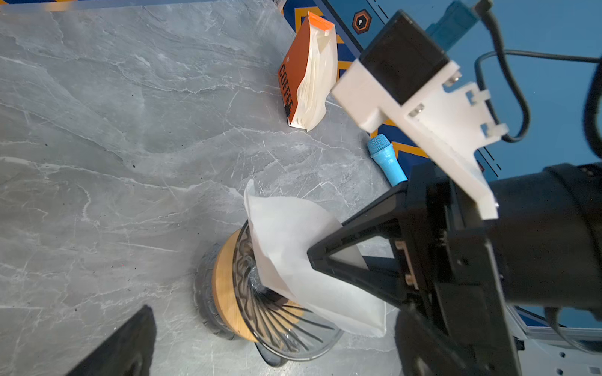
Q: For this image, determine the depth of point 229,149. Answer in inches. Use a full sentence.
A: The distance between the lens and point 229,149 is 15.4 inches.
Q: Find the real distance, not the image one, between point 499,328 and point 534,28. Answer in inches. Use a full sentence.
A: The actual distance between point 499,328 and point 534,28 is close to 21.6 inches.
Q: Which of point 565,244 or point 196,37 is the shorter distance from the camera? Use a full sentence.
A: Depth-wise, of point 565,244 and point 196,37, the nearer is point 565,244.
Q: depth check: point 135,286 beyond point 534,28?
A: No
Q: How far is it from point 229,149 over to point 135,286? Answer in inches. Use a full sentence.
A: Measured point to point, point 229,149 and point 135,286 are 8.4 inches apart.
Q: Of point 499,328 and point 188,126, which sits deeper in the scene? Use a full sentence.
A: Of point 499,328 and point 188,126, the one with the larger depth is point 188,126.
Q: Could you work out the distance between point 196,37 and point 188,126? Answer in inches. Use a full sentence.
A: As the crow flies, point 196,37 to point 188,126 is 7.1 inches.
